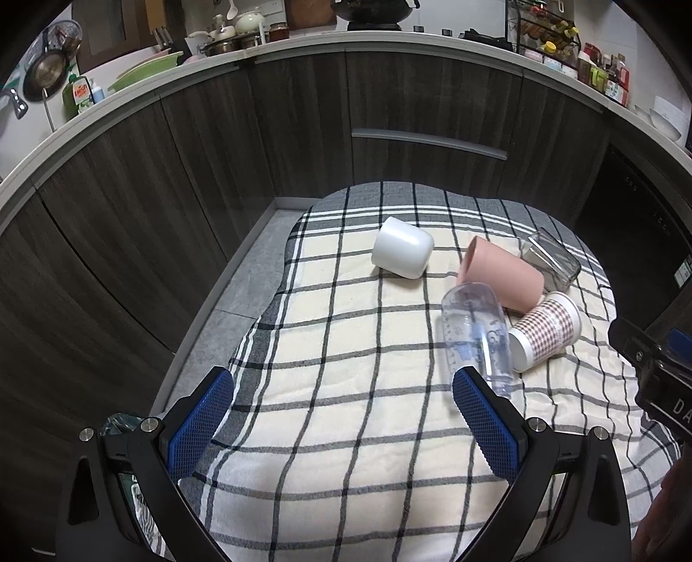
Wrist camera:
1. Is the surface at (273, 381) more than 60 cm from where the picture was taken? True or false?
False.
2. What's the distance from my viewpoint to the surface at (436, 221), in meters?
Depth: 0.416 m.
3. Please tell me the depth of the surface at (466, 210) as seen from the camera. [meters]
That's 0.433 m.
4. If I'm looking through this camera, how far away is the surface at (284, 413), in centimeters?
24.9 cm or so.
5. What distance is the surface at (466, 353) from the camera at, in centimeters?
The surface at (466, 353) sits about 23.1 cm away.
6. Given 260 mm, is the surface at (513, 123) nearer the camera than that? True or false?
False.
